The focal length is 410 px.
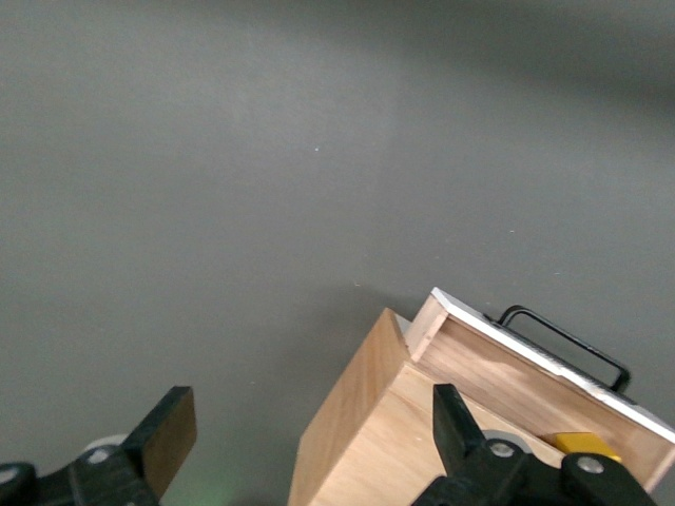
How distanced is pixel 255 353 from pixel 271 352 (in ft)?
0.082

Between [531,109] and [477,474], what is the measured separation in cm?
58.7

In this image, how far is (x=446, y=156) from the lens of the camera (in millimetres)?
581

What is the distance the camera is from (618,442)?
0.491m

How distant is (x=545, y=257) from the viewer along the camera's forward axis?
0.601 m

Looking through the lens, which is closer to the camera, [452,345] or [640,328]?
[452,345]

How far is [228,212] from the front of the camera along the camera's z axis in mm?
600

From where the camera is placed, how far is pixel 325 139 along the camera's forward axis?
0.580 m

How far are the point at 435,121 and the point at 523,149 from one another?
13.2 cm

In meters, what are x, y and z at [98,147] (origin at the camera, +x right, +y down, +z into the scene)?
(-0.352, -0.161, 0.589)

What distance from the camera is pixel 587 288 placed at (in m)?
0.606

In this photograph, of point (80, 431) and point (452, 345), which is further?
point (80, 431)

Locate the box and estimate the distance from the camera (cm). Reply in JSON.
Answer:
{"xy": [380, 423], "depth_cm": 42.0}

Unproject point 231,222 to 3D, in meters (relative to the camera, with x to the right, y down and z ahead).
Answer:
(-0.161, -0.051, 0.602)

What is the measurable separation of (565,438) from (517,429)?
0.350 ft

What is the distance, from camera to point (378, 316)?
24.44 inches

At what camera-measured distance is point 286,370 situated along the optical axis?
63.8cm

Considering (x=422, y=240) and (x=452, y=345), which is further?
(x=422, y=240)
